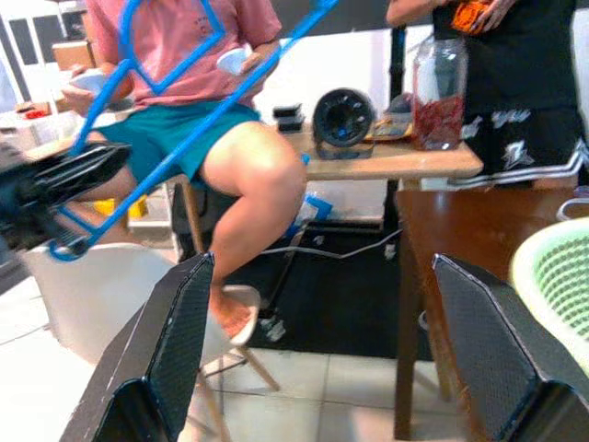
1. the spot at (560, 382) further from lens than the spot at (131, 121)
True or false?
False.
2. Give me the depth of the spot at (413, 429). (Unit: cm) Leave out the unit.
101.6
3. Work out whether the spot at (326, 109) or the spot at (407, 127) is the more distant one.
spot at (407, 127)
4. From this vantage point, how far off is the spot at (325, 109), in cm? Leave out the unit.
93.6
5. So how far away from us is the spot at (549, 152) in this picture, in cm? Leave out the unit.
93.5
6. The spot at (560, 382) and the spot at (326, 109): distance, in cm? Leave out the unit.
92.0
